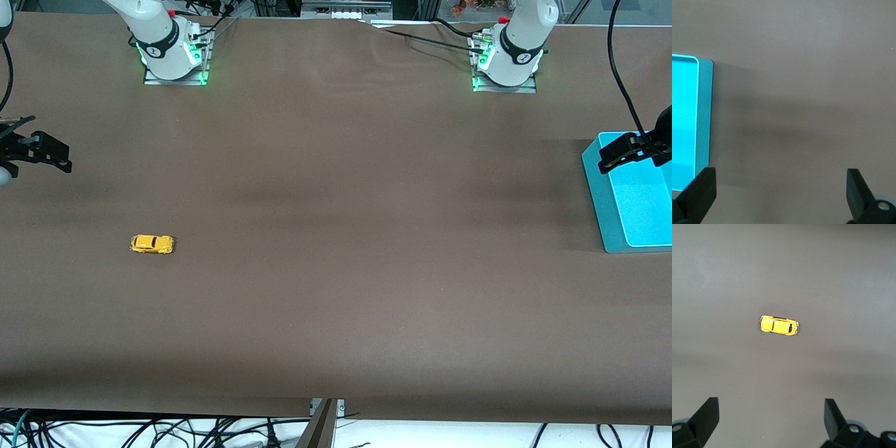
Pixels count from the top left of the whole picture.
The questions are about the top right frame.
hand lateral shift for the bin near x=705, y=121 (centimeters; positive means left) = 22
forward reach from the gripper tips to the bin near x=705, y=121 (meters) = 0.39
